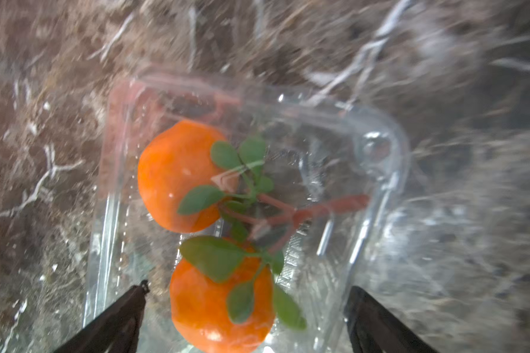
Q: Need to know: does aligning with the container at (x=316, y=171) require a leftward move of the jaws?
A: No
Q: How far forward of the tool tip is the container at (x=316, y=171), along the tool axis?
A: Around 6.5 cm
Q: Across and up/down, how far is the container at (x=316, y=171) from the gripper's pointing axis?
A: 5.0 cm right, 3.2 cm up
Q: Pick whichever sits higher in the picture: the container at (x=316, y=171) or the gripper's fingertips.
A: The container at (x=316, y=171)
